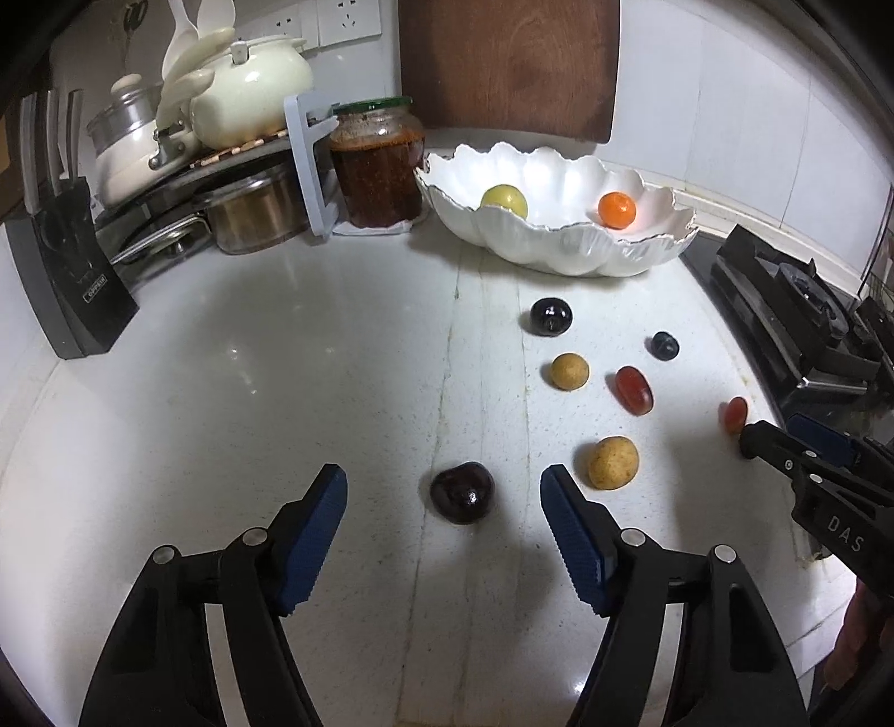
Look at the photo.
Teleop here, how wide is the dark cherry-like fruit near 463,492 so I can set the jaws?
About 2.8 cm across.

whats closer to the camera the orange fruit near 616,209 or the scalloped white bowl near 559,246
It looks like the scalloped white bowl is nearer.

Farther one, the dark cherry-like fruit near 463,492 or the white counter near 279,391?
The white counter.

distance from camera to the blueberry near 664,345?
I'd say 20.3 cm.

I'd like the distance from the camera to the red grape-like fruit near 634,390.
Maybe 17.7 cm.

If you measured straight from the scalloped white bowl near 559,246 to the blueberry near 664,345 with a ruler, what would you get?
Straight line: 10.2 cm.

